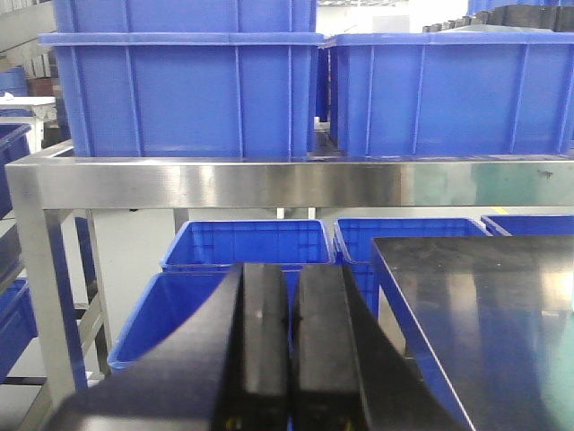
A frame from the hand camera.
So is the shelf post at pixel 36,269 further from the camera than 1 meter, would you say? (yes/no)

no

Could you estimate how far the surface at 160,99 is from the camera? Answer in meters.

0.580 meters

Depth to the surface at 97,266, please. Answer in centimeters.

130.2 centimeters

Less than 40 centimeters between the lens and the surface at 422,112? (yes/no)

no

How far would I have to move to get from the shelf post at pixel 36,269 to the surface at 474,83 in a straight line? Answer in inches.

24.9 inches

